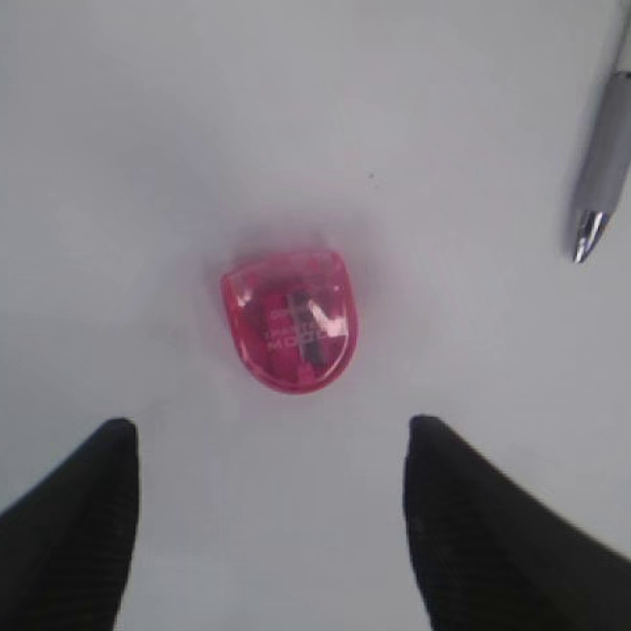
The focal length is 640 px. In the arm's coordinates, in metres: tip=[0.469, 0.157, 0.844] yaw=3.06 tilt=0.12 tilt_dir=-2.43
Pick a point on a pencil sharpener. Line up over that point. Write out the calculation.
Pencil sharpener: at (291, 309)
Spot straight below the gripper: (251, 341)
Gap right in the picture ~ 0.012 m
Gap up in the picture ~ 0.009 m
Picture right, in the arm's axes = (cos(yaw), sin(yaw)) = (cos(3.06), sin(3.06)) = (-0.997, 0.082)
Picture up, in the arm's axes = (-sin(yaw), cos(yaw)) = (-0.082, -0.997)
Move = gap right * picture right + gap up * picture up = 0.012 * (-0.997, 0.082) + 0.009 * (-0.082, -0.997) = (-0.013, -0.008) m
New position = tip + move = (0.469, 0.157) + (-0.013, -0.008) = (0.456, 0.149) m
Distance to move = sqrt((-0.013)**2 + (-0.008)**2) = 0.015 m
Already lined up (within 0.02 m)? 0.015 < 0.02, so yes
